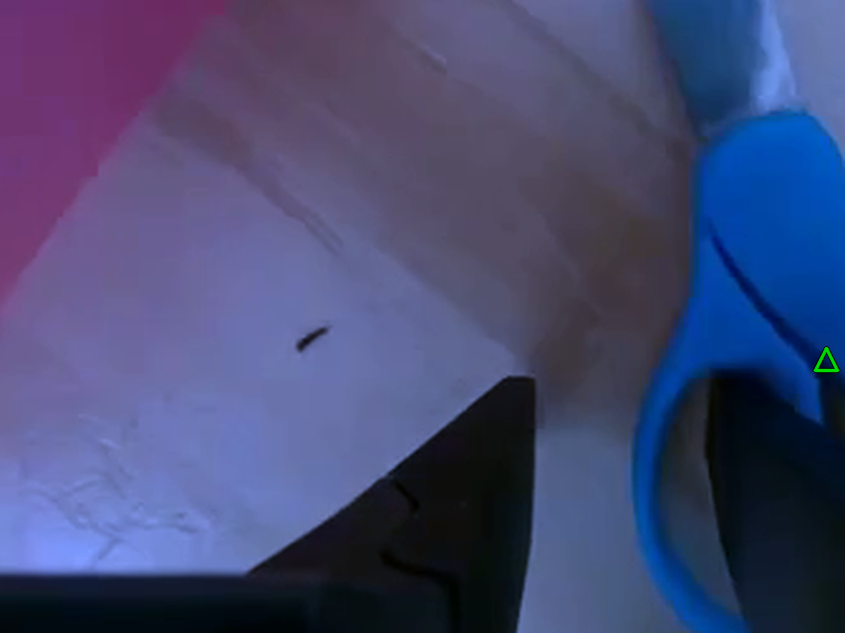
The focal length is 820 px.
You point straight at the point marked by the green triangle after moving 25 millimetres to the right and 9 millimetres up.
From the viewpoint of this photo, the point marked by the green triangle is 103 millimetres away.
